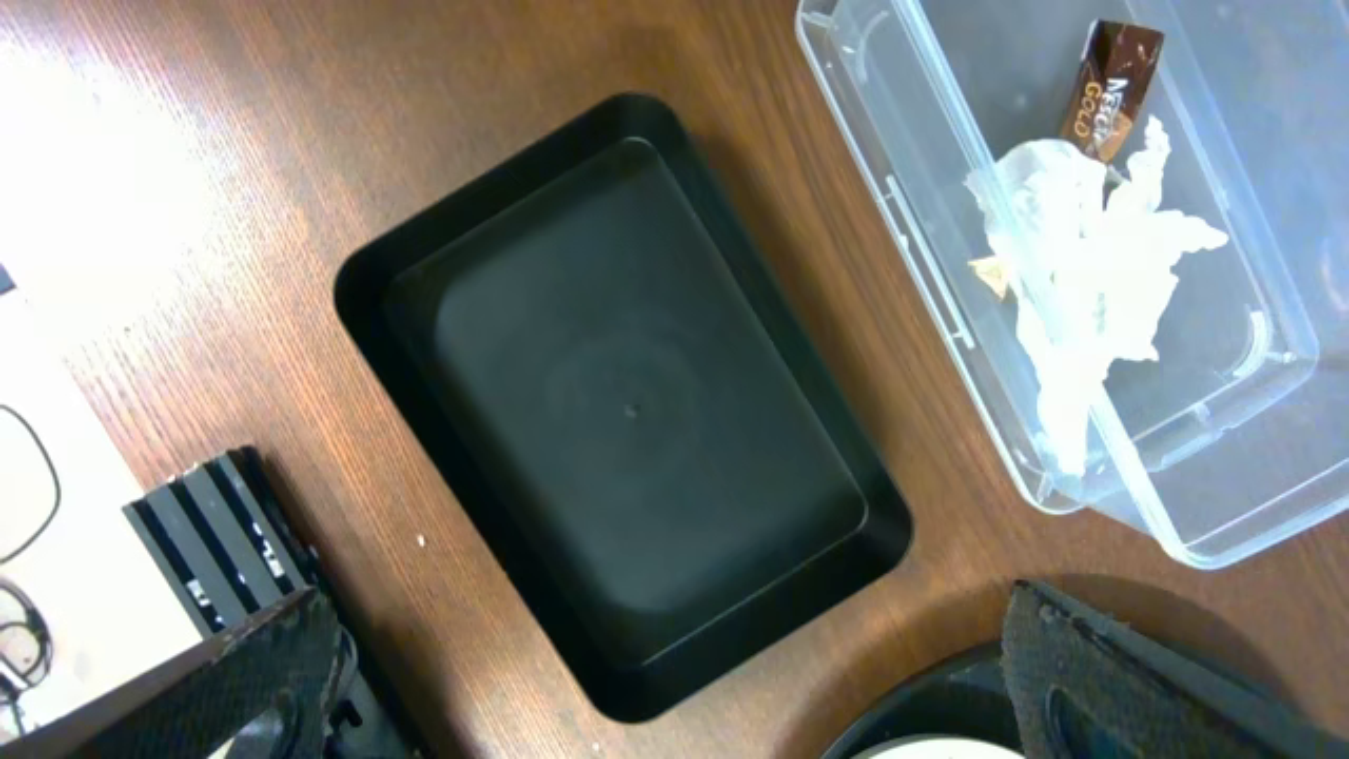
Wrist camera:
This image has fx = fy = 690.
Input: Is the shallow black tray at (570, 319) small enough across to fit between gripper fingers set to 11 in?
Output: yep
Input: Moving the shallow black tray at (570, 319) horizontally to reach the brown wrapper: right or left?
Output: right
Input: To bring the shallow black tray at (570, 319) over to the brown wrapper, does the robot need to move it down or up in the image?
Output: up
